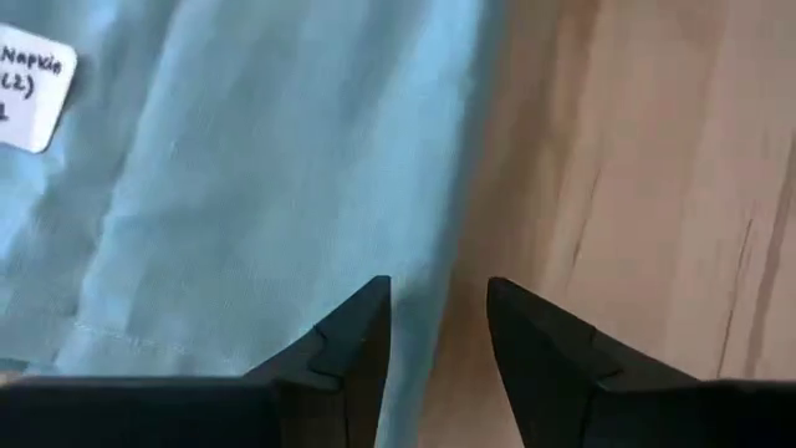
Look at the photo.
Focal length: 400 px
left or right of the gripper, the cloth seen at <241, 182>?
left
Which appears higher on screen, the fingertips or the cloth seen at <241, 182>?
the cloth seen at <241, 182>
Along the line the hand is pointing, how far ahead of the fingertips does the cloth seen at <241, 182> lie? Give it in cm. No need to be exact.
3cm
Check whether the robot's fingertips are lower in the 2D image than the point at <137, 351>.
no
